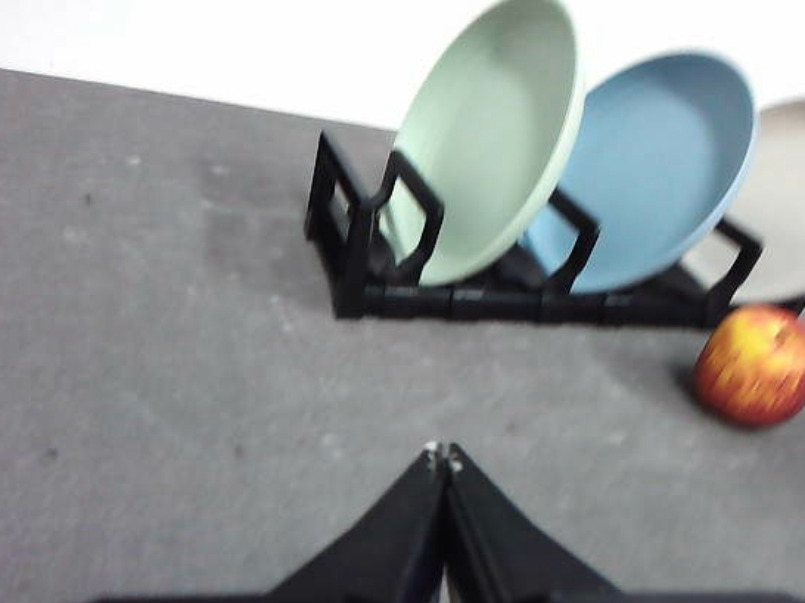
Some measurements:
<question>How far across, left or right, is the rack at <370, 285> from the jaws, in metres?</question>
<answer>left 0.046 metres</answer>
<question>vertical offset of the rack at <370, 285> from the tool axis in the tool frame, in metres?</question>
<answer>down 0.049 metres</answer>
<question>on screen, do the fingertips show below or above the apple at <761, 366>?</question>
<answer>below</answer>
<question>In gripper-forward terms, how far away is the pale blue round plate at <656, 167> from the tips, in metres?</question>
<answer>0.393 metres</answer>
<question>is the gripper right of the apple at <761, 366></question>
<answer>no</answer>
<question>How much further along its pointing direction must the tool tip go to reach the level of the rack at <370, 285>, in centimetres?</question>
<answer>29.2 centimetres</answer>
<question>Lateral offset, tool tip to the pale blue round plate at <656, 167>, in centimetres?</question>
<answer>right 15.8 centimetres</answer>
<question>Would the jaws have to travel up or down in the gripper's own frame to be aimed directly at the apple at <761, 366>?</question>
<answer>down</answer>
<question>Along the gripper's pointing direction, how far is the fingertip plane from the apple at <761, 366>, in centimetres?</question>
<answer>24.9 centimetres</answer>
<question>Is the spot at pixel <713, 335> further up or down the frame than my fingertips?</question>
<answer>up</answer>
